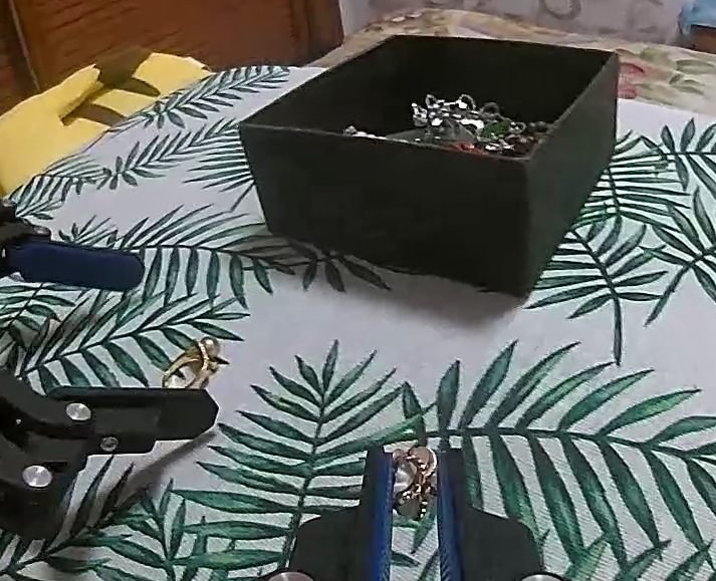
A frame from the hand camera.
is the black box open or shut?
the black box is open at the top.

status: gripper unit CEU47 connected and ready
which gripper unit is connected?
the connected gripper unit is CEU47.

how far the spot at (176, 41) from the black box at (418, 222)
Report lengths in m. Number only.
1.066

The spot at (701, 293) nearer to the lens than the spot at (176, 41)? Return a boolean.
True

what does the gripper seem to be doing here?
picking up jewelry

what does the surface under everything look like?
it's a white cloth with a green leaf print.

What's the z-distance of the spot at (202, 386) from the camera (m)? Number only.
0.216

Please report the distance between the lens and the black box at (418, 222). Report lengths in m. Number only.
0.227

